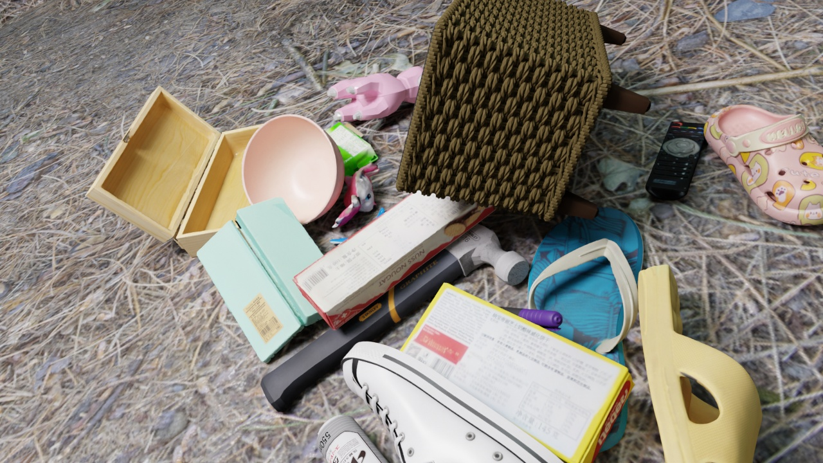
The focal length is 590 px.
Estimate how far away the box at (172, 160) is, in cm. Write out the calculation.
Edges: (257, 125), (183, 249)
Actual size parallel to the image plane ~ 22.1 cm
Apparent size = sqrt((257 - 183)**2 + (249 - 125)**2) = 144 px
Depth = focal length * actual size / apparent size = 590 * 22.1 / 144 = 90.5 cm
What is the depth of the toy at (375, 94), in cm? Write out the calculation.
Edges: (327, 92), (421, 76)
Actual size parallel to the image plane ~ 15.5 cm
Apparent size = sqrt((421 - 327)**2 + (92 - 76)**2) = 95 px
Depth = focal length * actual size / apparent size = 590 * 15.5 / 95 = 96.3 cm
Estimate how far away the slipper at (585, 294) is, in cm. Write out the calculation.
Edges: (614, 208), (614, 361)
Actual size parallel to the image plane ~ 15.4 cm
Apparent size = 361 - 208 = 153 px
Depth = focal length * actual size / apparent size = 590 * 15.4 / 153 = 59.4 cm
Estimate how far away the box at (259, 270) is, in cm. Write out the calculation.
Edges: (238, 210), (310, 325)
Actual size parallel to the image plane ~ 16.7 cm
Apparent size = sqrt((310 - 238)**2 + (325 - 210)**2) = 136 px
Depth = focal length * actual size / apparent size = 590 * 16.7 / 136 = 72.4 cm
